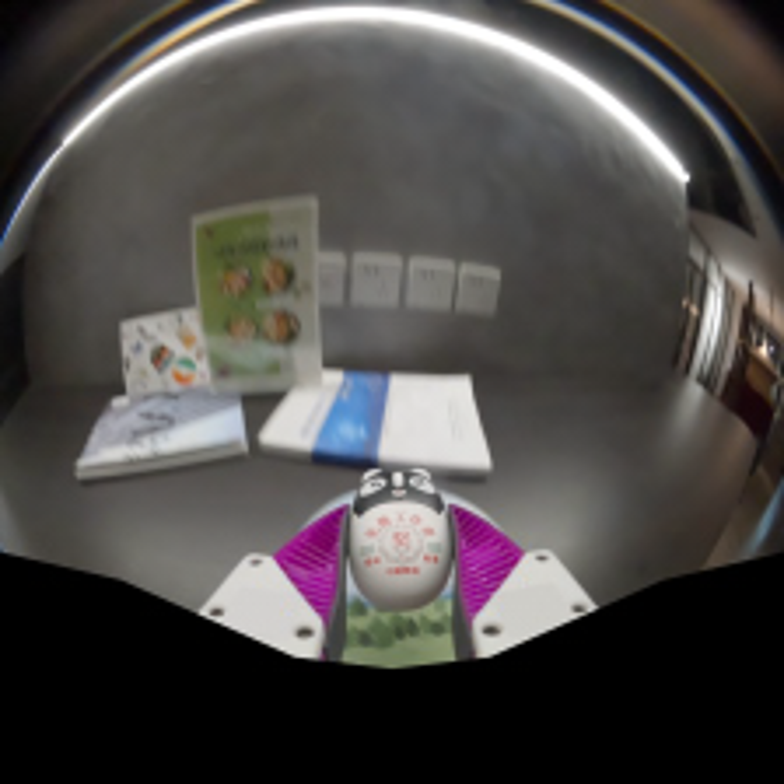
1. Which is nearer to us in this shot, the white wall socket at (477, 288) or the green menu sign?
The green menu sign.
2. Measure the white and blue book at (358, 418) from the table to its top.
3.5 cm.
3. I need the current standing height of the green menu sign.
32.0 cm.
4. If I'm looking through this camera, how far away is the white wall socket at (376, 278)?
53.1 cm.
